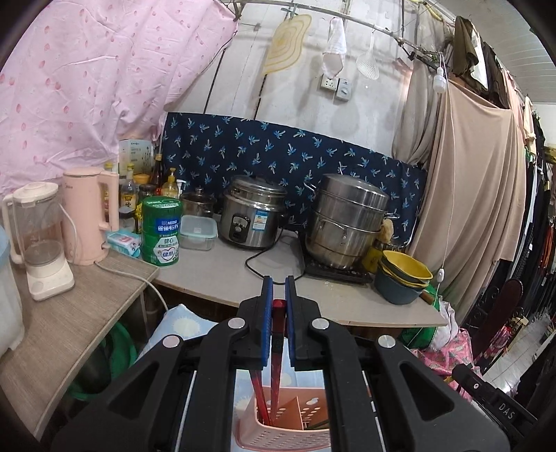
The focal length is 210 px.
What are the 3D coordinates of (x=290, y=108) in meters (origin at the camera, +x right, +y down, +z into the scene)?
(0.062, -0.620, 1.011)

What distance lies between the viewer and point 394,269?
670 millimetres

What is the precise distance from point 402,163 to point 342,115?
0.418 metres

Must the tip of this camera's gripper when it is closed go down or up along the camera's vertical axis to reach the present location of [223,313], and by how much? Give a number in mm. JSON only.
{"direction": "down", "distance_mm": 211}

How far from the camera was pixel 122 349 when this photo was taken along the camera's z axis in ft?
1.434

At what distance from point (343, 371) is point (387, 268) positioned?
2.494 feet

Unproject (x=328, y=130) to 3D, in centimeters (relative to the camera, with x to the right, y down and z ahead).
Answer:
(26.6, -51.3, 104.9)

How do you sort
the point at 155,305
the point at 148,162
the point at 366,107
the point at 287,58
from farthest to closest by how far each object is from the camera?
the point at 366,107 > the point at 148,162 > the point at 287,58 > the point at 155,305

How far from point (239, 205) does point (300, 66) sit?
2.817 ft

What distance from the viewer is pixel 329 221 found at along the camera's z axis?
2.341ft

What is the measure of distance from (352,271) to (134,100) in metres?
1.132

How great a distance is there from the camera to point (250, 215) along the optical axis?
768 millimetres

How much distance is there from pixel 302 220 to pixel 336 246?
419mm

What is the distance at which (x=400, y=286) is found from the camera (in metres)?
0.648

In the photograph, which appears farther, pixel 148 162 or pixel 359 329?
pixel 148 162

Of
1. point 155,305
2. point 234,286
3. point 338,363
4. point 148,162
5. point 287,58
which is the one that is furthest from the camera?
point 148,162

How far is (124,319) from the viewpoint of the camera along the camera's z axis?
1.689ft

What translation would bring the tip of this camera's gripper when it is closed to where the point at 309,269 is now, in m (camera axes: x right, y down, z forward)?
(0.108, 0.122, 0.615)

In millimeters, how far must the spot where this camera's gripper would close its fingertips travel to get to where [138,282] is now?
464

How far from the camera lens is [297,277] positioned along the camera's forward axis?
70.6cm

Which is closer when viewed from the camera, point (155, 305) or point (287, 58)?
point (155, 305)

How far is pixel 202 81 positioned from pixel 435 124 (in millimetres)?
1312

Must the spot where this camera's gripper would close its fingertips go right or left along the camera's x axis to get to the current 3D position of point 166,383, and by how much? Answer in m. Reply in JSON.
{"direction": "left", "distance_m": 0.032}

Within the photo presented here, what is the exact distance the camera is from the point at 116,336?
454mm

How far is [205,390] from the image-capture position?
0.138 feet

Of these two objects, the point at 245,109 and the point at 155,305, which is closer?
the point at 155,305

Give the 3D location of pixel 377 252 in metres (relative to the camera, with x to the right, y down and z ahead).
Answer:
(0.430, 0.119, 0.861)
